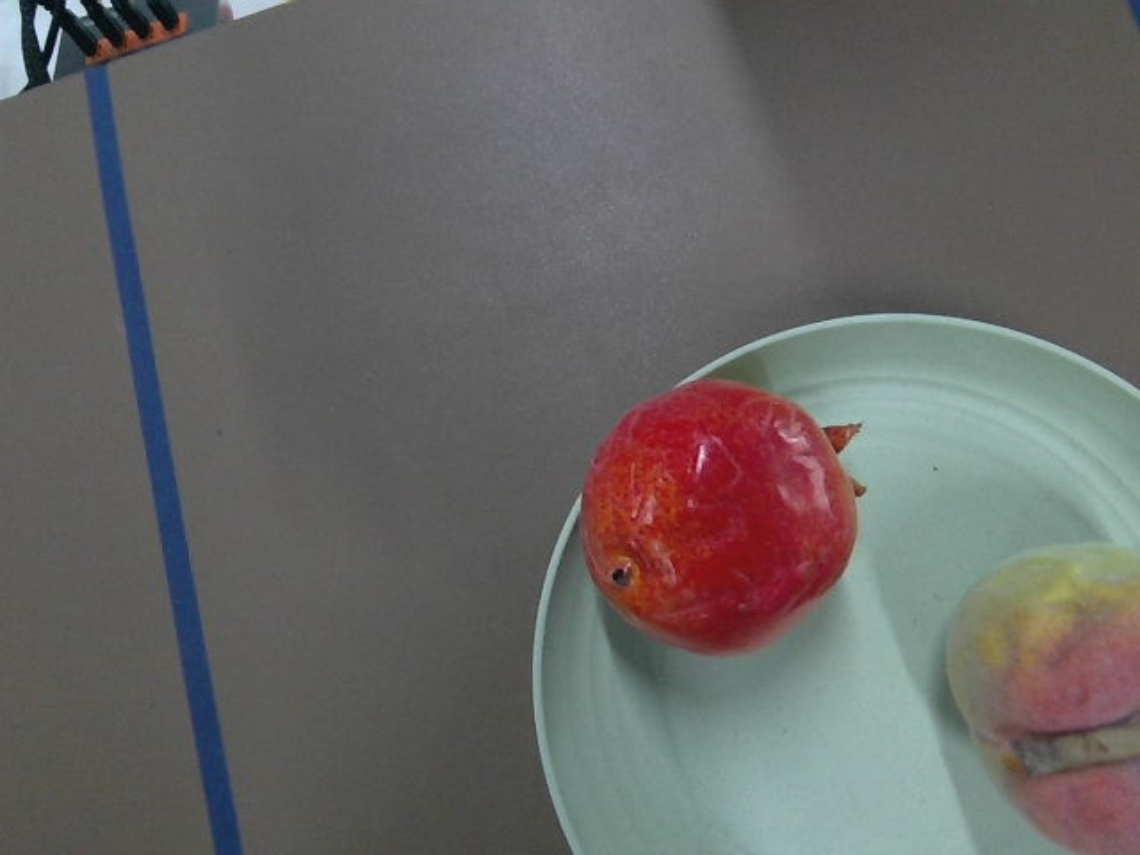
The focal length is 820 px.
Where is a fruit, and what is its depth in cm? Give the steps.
Pixel: (718, 494)
Endpoints: (588, 469), (845, 565)
Apparent size = √((845 - 588)² + (565 - 469)²) = 274 px
Physical size ≈ 7.5 cm
Distance from the camera = focal length × physical size / apparent size = 820 × 7.5 / 274 = 22.4 cm
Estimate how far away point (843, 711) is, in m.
0.267
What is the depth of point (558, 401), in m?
0.302
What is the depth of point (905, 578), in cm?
27.2
